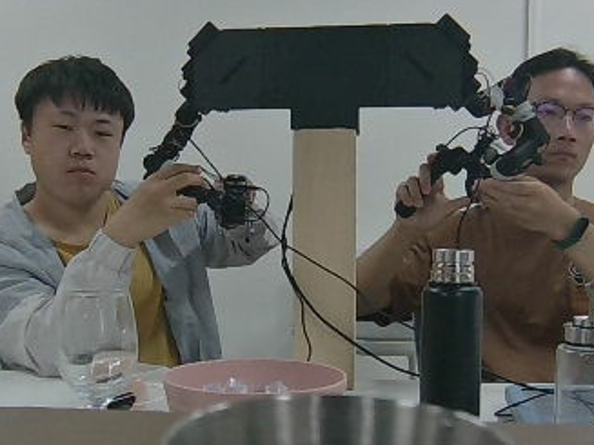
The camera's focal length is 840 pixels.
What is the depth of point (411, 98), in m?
1.233
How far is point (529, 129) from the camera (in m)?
1.269
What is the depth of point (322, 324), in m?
1.267
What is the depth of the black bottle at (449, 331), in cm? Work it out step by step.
Physical size ≈ 7.0 cm
Endpoints: (418, 330), (480, 332)
Size in the image = √((480 − 418)² + (332 − 330)²) = 62 px
Distance = focal length × physical size ÷ size in the image = 840 × 7.0 ÷ 62 = 94.8 cm
